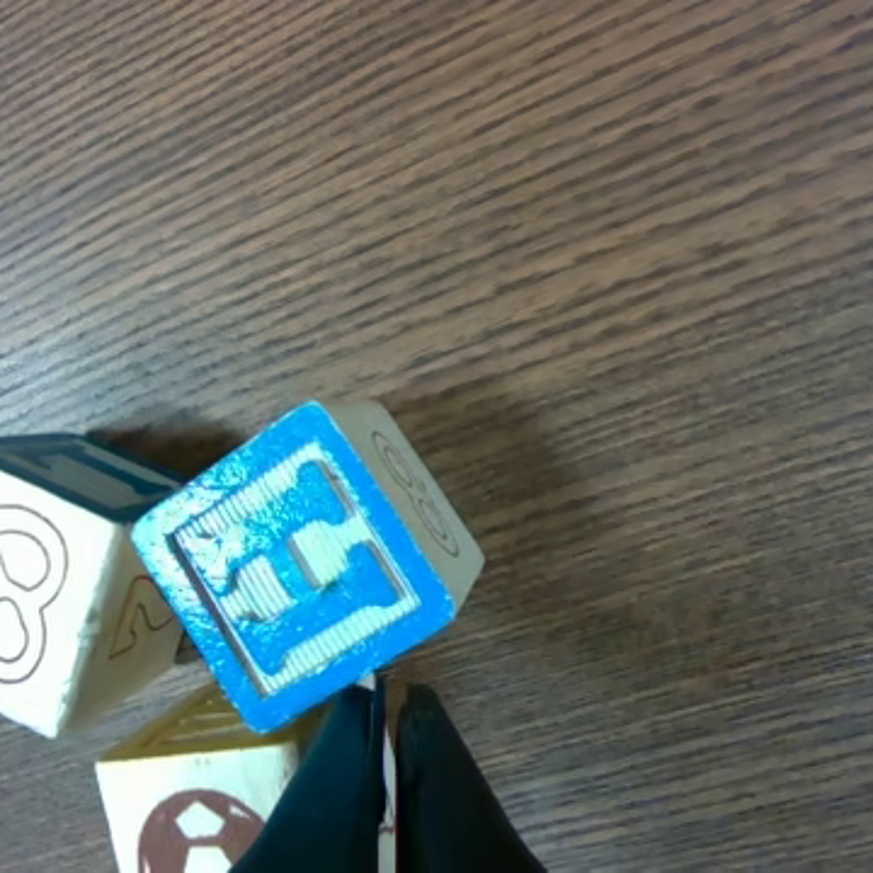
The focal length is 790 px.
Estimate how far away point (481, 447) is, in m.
0.114
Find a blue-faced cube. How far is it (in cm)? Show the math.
Position in the image: (311, 556)
Edges: (240, 448), (380, 663)
Apparent size = sqrt((380 - 240)^2 + (663 - 448)^2) = 257 px
Physical size: about 2.9 cm
Distance = focal length * physical size / apparent size = 790 * 2.9 / 257 = 8.9 cm
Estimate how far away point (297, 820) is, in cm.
6.2
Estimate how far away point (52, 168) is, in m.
0.129
